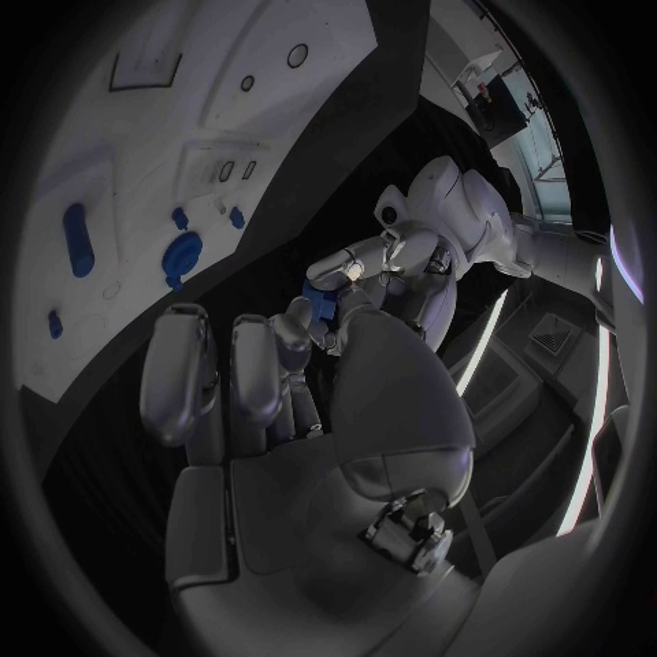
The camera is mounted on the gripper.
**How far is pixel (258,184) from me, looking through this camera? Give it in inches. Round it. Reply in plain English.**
Along the camera's viewing axis, pixel (258,184) is 9 inches out.

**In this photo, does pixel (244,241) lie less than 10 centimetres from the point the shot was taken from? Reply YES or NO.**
NO

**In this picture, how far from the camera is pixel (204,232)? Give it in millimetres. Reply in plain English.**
Relative to the camera, pixel (204,232) sits at a depth of 213 millimetres.

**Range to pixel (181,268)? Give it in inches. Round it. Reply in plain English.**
The depth of pixel (181,268) is 8 inches.

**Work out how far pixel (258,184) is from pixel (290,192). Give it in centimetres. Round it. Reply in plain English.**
The distance of pixel (258,184) from pixel (290,192) is about 13 centimetres.

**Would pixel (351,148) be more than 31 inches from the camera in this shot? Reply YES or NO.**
NO

